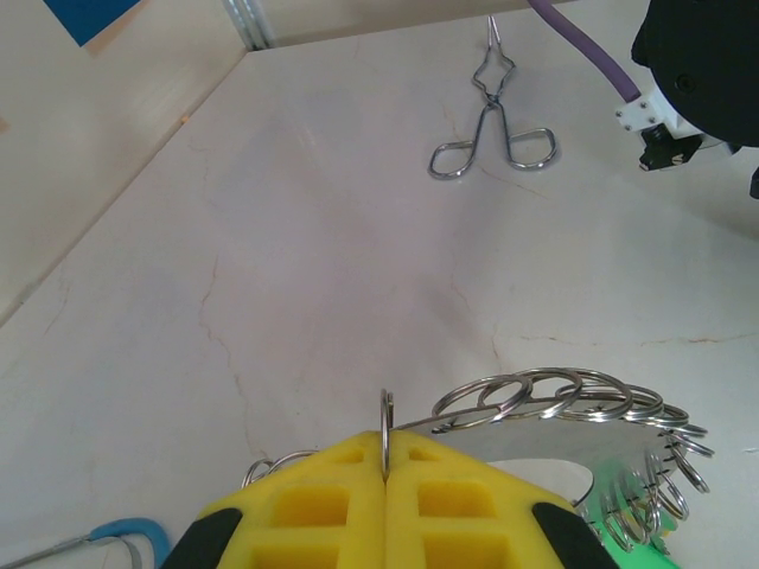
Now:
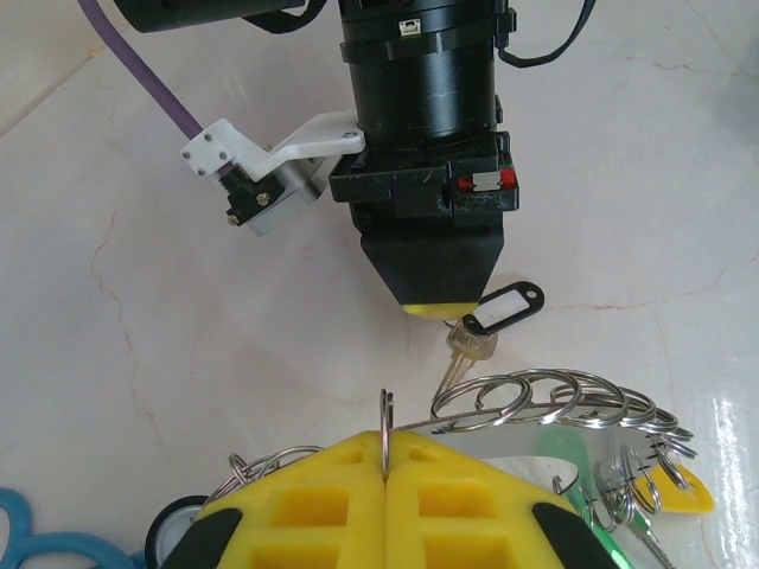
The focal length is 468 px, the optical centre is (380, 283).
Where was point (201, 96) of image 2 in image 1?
[282, 151]
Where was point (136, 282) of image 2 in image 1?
[240, 328]
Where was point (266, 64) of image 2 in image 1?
[339, 117]
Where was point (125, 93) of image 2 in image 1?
[215, 153]
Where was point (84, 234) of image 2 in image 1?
[190, 284]
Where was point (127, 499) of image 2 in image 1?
hidden
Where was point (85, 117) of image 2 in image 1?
[183, 178]
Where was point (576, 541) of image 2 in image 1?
on the gripper
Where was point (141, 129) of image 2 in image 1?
[232, 186]
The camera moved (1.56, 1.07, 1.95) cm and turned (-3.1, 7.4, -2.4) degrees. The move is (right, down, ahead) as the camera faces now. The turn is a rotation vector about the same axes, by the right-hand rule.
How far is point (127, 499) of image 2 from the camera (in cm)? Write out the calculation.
Same point in image 1: hidden, so can't triangulate
Depth ≈ 23.3 cm
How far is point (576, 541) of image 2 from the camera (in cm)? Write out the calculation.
Same point in image 1: it moves with the camera, so can't triangulate
Depth ≈ 5.7 cm
